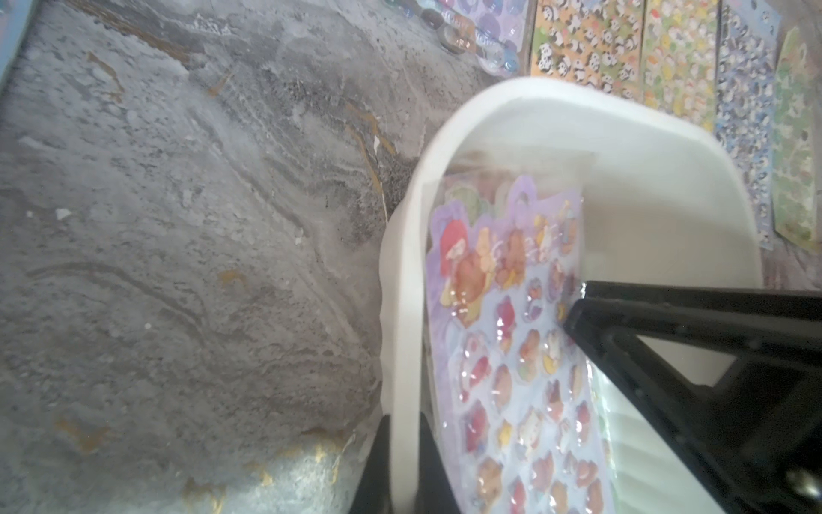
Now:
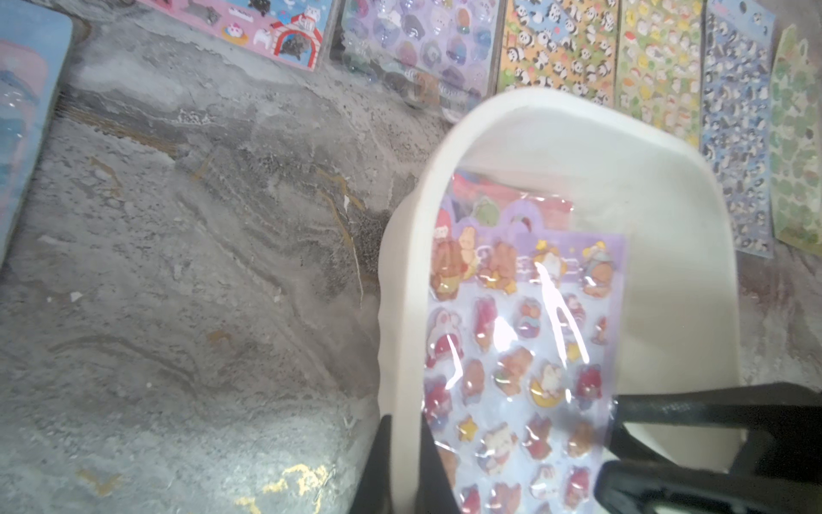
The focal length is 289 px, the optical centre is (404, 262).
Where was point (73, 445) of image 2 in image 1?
[53, 391]
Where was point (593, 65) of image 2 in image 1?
[621, 37]
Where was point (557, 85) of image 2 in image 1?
[587, 53]
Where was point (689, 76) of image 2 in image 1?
[706, 64]
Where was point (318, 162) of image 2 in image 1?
[348, 96]
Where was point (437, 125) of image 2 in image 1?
[471, 75]
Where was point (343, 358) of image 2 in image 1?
[368, 312]
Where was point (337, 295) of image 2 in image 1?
[363, 244]
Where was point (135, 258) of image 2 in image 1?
[137, 176]
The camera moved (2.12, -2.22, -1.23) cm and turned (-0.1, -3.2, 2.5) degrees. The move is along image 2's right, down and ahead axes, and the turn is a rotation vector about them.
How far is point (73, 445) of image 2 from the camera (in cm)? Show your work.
Match in image 1: (53, 391)
Lens distortion: small, but non-square pixels can throw off triangulation
Estimated depth ≈ 10.7 cm
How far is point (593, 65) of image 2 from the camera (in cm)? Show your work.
Match in image 1: (621, 37)
Lens distortion: small, but non-square pixels can throw off triangulation
Estimated depth ≈ 20.1 cm
